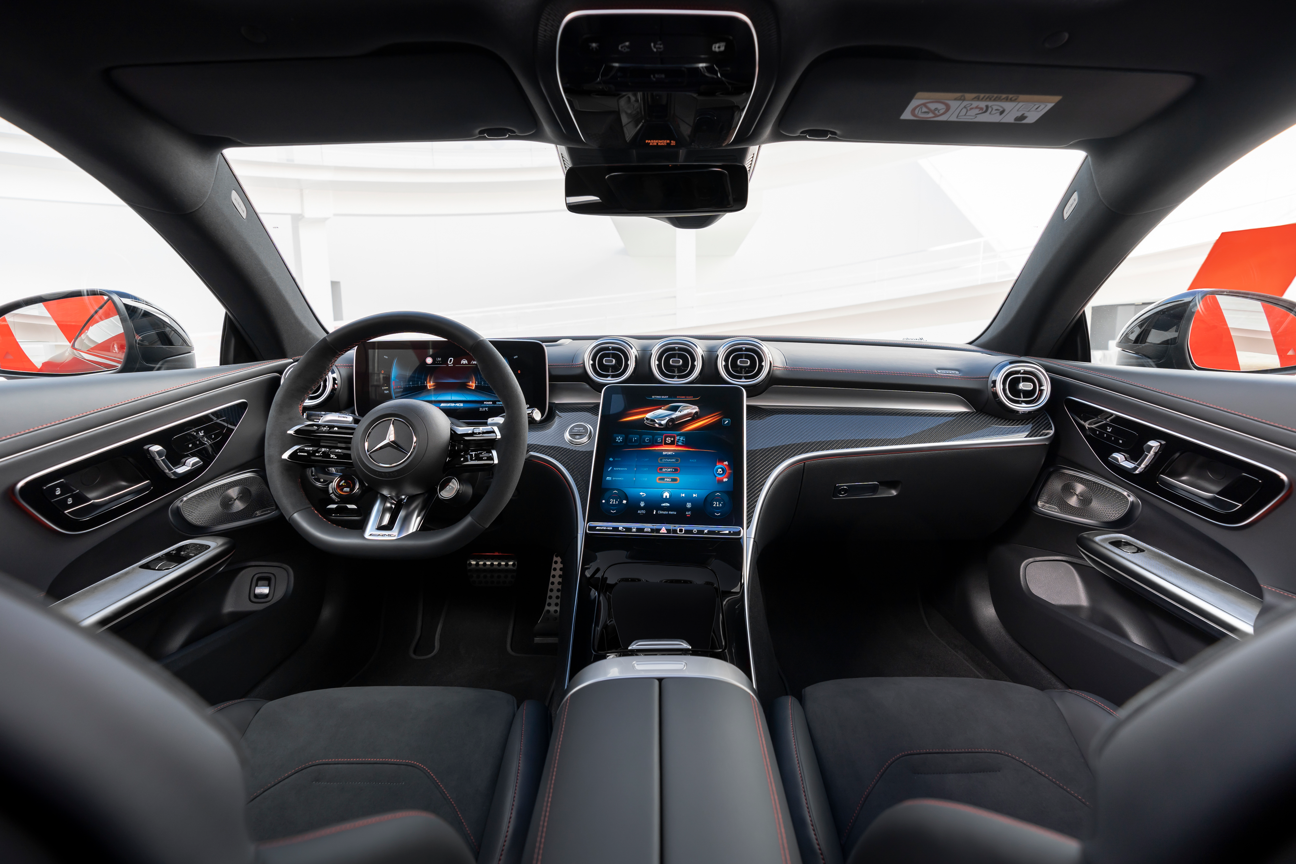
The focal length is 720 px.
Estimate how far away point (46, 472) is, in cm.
64.0
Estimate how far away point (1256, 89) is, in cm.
74.1
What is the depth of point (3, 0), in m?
0.646
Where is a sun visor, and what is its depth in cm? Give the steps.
Pixel: (336, 99)
Edge pixels: (114, 79), (526, 103)
Size in the image = sqrt((526 - 114)^2 + (103 - 79)^2) = 413 px
Actual size: about 45.9 cm
Depth = focal length * actual size / size in the image = 720 * 45.9 / 413 = 80.0 cm
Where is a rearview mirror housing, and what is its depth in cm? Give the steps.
Pixel: (656, 189)
Edge pixels: (565, 191), (747, 189)
Size in the image = sqrt((747 - 565)^2 + (191 - 189)^2) = 182 px
Actual size: about 23.4 cm
Depth = focal length * actual size / size in the image = 720 * 23.4 / 182 = 92.6 cm
